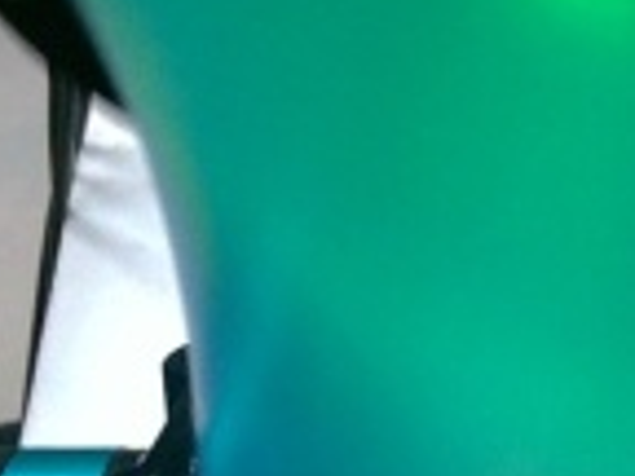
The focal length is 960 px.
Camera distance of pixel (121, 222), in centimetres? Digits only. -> 30.4
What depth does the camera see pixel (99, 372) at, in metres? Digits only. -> 0.256
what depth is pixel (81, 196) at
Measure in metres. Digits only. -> 0.315
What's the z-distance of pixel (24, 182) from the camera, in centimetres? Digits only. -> 148.4
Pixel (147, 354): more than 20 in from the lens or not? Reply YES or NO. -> NO
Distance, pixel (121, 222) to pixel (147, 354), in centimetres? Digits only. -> 5.9
